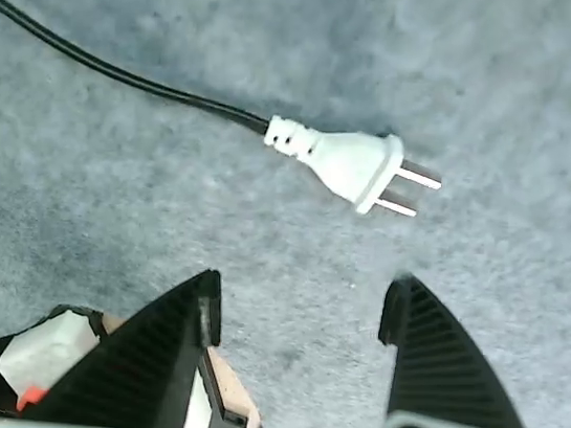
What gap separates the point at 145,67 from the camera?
140mm

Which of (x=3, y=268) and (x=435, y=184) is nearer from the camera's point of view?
(x=435, y=184)

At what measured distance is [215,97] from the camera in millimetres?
144

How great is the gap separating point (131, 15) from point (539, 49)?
4.34 inches

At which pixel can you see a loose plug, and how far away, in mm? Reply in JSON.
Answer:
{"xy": [352, 167], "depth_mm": 141}

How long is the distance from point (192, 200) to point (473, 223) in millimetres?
97

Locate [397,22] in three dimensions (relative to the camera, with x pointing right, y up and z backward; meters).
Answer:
(0.029, 0.050, -0.125)

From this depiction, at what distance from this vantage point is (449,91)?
13.6cm

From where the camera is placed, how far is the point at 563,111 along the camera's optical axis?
0.136 metres

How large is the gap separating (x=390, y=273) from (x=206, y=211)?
73 millimetres

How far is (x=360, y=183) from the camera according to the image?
0.143 m

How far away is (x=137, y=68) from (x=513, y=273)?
0.480 feet

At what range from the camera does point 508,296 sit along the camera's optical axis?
183mm

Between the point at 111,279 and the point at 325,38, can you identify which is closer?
the point at 325,38

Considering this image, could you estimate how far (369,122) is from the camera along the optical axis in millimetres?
144

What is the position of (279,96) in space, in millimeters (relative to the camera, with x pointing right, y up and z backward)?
(-2, 35, -142)

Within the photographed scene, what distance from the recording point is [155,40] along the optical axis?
135 mm

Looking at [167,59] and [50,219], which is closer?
[167,59]
